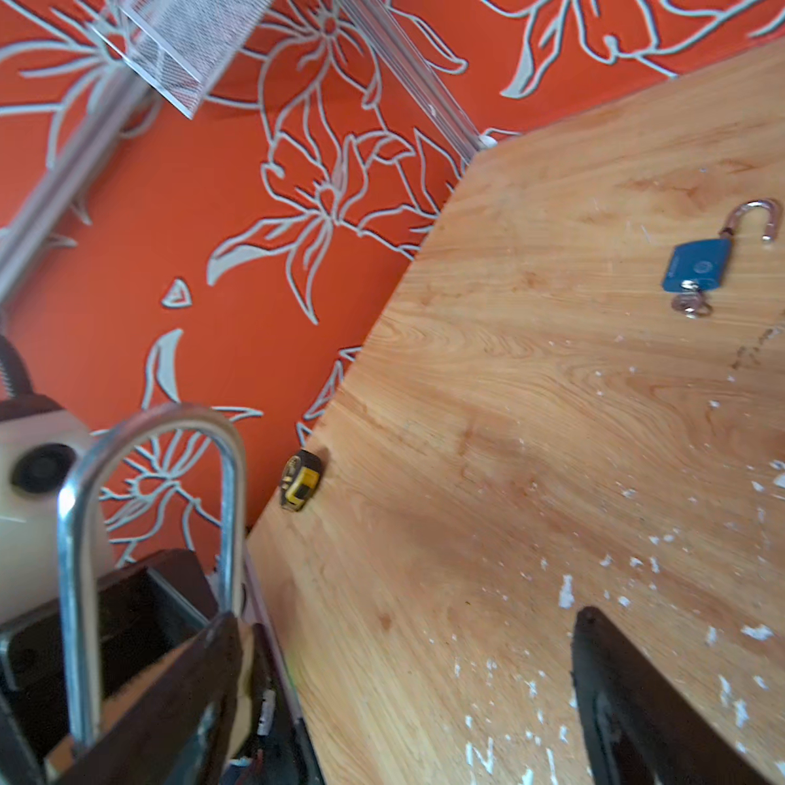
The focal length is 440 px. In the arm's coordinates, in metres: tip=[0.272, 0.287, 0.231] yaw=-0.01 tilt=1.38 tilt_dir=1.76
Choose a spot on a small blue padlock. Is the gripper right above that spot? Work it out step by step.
Small blue padlock: pixel (697, 265)
Spot straight below the gripper: (741, 762)
Error right in the picture: about 0.110 m, ignoring height (the point only appears left of the landing spot because of the viewpoint)
Error up in the picture: about 0.255 m
Picture right, in the arm's axes = (cos(yaw), sin(yaw)) = (cos(-0.01), sin(-0.01)) = (1.000, -0.010)
Picture up, in the arm's axes = (-sin(yaw), cos(yaw)) = (0.010, 1.000)
Move = error right * picture right + error up * picture up = 0.110 * (1.000, -0.010) + 0.255 * (0.010, 1.000) = (0.113, 0.254) m
New position = tip + move = (0.272, 0.287) + (0.113, 0.254) = (0.385, 0.541) m
Length of the move = sqrt(0.113^2 + 0.254^2) = 0.278 m
Lined up (within 0.02 m)? 0.278 >= 0.02, so no
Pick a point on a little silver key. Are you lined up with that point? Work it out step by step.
Little silver key: pixel (693, 309)
Spot straight below the gripper: (741, 762)
Error right in the picture: about 0.093 m, ignoring height (the point only appears left of the landing spot because of the viewpoint)
Error up in the picture: about 0.231 m
Picture right, in the arm's axes = (cos(yaw), sin(yaw)) = (cos(-0.01), sin(-0.01)) = (1.000, -0.010)
Picture up, in the arm's axes = (-sin(yaw), cos(yaw)) = (0.010, 1.000)
Move = error right * picture right + error up * picture up = 0.093 * (1.000, -0.010) + 0.231 * (0.010, 1.000) = (0.095, 0.230) m
New position = tip + move = (0.272, 0.287) + (0.095, 0.230) = (0.367, 0.517) m
Length of the move = sqrt(0.095^2 + 0.230^2) = 0.249 m
Lined up (within 0.02 m)? 0.249 >= 0.02, so no
